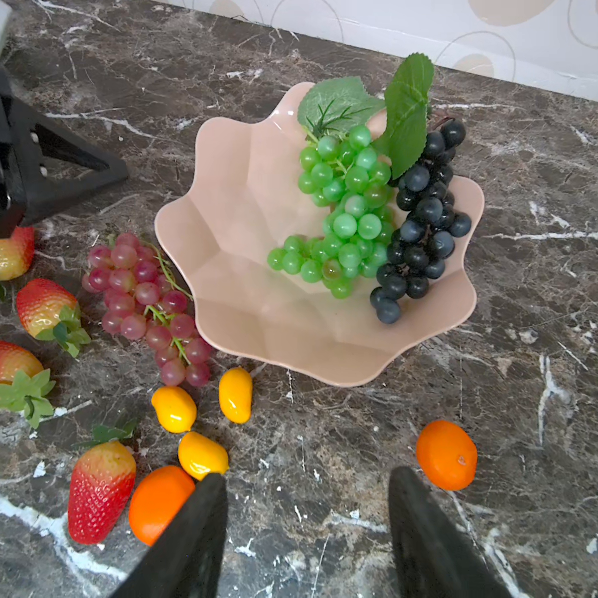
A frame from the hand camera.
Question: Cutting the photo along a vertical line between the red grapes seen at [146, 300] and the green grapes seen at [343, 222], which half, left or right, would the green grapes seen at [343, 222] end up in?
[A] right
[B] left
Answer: [A] right

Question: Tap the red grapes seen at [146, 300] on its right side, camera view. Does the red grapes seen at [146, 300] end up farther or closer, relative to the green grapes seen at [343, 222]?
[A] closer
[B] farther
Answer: [B] farther

